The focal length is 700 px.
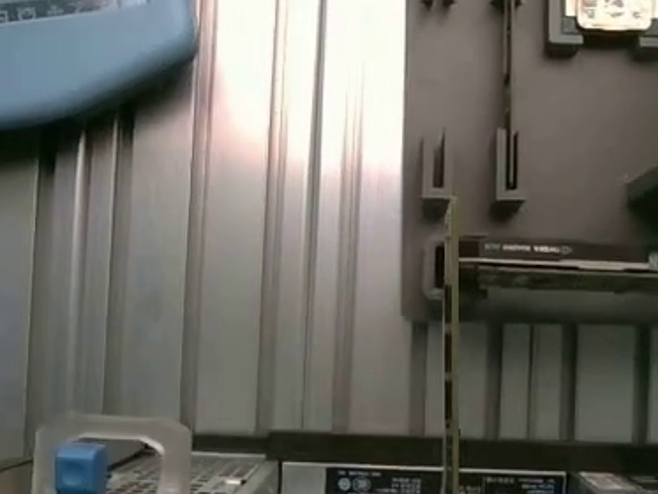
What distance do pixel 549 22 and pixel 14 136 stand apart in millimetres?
282

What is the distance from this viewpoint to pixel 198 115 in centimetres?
38.3

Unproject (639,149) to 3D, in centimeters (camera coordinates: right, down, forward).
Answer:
(16.3, -5.2, 35.5)

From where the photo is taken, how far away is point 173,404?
14.22 inches

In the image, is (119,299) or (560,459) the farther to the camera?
(119,299)

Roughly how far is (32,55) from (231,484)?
0.22 meters

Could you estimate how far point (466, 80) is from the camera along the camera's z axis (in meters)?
0.37

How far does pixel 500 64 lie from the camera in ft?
1.20

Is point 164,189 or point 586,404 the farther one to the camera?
point 164,189

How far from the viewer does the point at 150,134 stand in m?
0.38

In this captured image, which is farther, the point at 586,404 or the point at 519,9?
the point at 519,9

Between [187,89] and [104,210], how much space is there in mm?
77

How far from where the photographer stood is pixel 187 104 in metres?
0.38

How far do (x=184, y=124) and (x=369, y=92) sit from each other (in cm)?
9.8

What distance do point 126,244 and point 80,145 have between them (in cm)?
5.7

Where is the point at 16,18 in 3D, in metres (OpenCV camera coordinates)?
(-0.147, -0.107, 0.362)

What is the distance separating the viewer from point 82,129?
38.6 cm

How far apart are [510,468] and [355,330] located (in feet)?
0.35

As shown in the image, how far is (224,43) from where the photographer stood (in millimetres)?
387

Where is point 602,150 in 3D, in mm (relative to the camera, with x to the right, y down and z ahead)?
(143, -51, 357)

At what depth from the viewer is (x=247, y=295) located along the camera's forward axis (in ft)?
1.20
